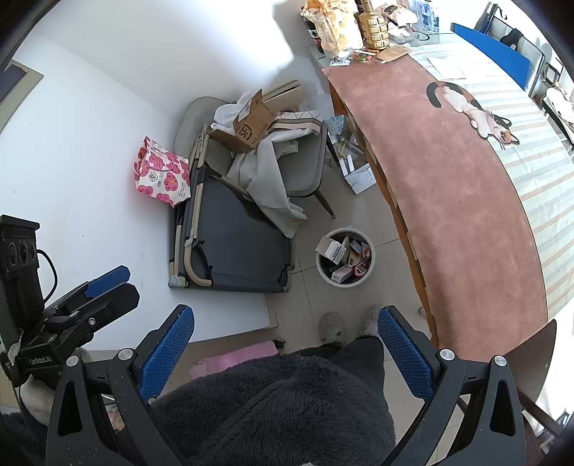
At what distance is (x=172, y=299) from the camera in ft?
2.137

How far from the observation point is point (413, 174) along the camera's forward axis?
1.316 feet

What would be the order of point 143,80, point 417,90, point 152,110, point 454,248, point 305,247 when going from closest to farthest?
point 454,248, point 417,90, point 143,80, point 152,110, point 305,247

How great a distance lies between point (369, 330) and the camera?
36.67 inches

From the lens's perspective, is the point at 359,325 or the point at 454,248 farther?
the point at 359,325

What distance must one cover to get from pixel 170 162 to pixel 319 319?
1.014 meters

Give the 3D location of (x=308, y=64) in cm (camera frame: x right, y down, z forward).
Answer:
(10.7, -79.6, 74.8)

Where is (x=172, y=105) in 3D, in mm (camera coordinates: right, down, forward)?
(-517, -636, 782)

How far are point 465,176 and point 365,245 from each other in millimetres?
582

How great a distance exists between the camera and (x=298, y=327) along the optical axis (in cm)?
116.2

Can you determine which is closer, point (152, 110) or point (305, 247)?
point (152, 110)

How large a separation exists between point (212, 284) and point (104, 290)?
1.803 feet

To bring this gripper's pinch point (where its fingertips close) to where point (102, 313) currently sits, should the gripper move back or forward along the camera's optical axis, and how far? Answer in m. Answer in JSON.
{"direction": "back", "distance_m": 0.034}

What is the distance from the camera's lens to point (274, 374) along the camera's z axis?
27.6cm

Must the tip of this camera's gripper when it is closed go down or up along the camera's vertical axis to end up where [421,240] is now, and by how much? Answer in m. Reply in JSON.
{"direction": "up", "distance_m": 0.040}

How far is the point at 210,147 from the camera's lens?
31.78 inches

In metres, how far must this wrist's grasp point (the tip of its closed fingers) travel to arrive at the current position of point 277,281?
1.031

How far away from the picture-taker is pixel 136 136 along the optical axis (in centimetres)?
64.4

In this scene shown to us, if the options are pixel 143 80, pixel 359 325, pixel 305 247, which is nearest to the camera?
pixel 143 80

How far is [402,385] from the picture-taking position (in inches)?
33.01

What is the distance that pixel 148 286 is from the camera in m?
0.579

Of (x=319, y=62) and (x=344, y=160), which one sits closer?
(x=319, y=62)

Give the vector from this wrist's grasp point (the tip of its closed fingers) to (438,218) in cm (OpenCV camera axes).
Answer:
(30.9, -8.4, 23.4)

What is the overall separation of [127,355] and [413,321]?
1.170 metres

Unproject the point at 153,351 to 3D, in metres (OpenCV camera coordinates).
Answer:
(-0.052, 0.043, 0.069)

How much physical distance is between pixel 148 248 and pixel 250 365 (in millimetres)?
528

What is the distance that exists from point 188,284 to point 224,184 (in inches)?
15.75
